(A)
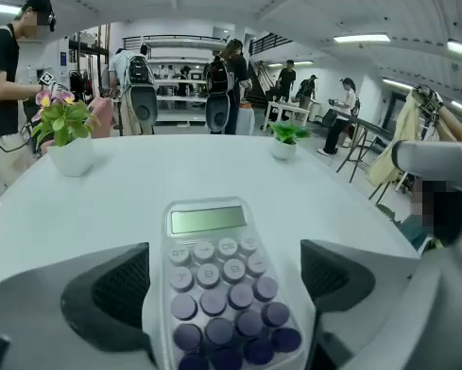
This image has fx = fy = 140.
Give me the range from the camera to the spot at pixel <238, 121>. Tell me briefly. 204.8 cm or so.
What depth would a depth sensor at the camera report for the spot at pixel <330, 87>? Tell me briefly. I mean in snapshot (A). Depth: 360.1 cm.
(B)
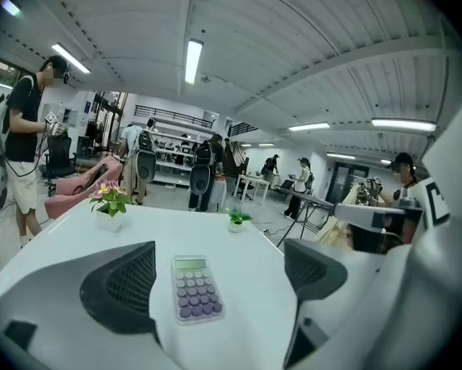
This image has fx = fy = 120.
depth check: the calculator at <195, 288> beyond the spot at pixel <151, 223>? No
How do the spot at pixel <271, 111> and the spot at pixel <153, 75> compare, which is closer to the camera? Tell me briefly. Should be the spot at pixel <153, 75>.
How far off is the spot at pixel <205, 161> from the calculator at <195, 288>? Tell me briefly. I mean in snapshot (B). ~183.0 cm
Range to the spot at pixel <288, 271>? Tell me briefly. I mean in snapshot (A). About 13.1 cm from the camera.
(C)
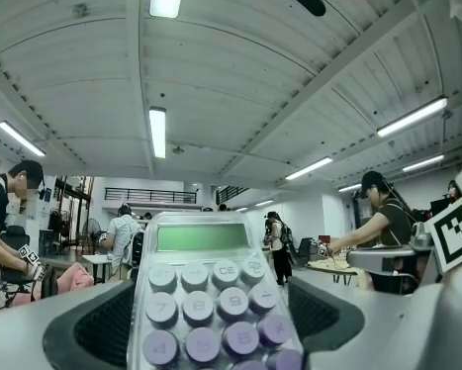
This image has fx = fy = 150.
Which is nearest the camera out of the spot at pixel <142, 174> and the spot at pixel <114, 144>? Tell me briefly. Going with the spot at pixel <114, 144>.
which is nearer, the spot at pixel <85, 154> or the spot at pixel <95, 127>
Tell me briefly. The spot at pixel <95, 127> is closest.
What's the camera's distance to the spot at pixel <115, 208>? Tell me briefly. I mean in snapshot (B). Somewhere near 24.7 cm.
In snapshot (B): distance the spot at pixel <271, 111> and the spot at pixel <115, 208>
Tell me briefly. 406.7 cm
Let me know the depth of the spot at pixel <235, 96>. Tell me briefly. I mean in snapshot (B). Maybe 285.3 cm.
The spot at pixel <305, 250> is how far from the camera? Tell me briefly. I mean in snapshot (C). That's 399.4 cm.
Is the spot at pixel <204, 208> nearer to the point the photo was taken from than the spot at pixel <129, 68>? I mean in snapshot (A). Yes
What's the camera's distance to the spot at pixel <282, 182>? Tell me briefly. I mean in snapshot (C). It's 485.8 cm away.
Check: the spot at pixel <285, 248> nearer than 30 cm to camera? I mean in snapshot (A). Yes
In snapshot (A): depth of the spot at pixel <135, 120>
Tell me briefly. I'd say 139.8 cm.
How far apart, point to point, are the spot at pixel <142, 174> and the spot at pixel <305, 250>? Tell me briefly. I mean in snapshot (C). I get 519.8 cm.
